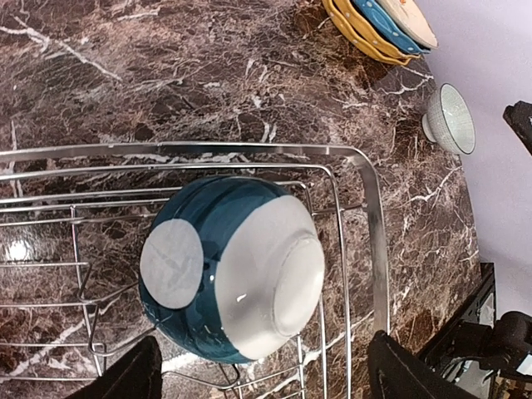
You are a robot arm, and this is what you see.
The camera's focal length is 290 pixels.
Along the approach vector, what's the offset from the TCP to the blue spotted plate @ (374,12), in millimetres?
277
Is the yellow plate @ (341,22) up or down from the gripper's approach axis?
up
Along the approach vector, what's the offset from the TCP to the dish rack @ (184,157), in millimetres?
168
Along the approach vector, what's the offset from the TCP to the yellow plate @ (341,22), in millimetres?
325
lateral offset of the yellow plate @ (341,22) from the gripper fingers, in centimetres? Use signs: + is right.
10.5
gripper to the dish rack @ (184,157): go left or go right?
left
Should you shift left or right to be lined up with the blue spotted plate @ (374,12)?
right
